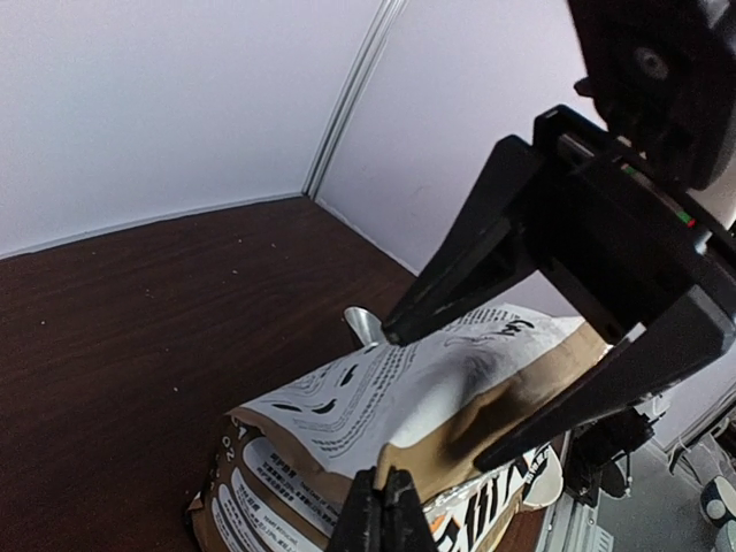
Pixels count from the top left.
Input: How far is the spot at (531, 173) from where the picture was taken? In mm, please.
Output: 114
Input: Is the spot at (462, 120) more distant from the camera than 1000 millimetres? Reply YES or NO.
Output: NO
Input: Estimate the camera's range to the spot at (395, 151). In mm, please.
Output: 780
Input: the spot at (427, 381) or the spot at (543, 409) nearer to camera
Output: spot at (543, 409)
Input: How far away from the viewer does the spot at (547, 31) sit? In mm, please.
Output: 559
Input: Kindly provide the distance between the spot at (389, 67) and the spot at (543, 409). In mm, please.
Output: 808
